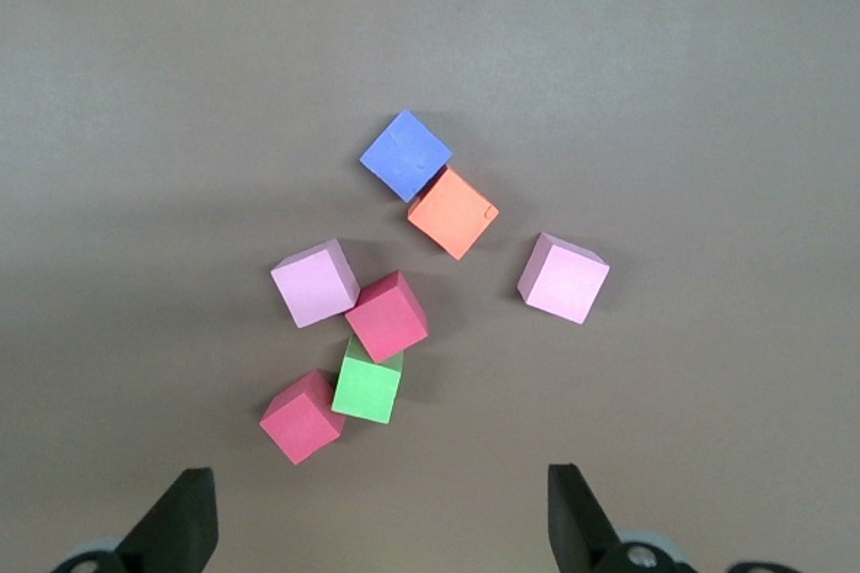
<question>If someone who confuses left with right were asked to point at the object on the right here, which would they point at, the pink block near x=385, y=318 or the small matte pink foam cube near x=564, y=274?</question>
<answer>the pink block</answer>
<question>If this photo were turned upside down, would the small matte pink foam cube near x=564, y=274 show up to the right or left of the pink block near x=385, y=318?</question>
<answer>left</answer>
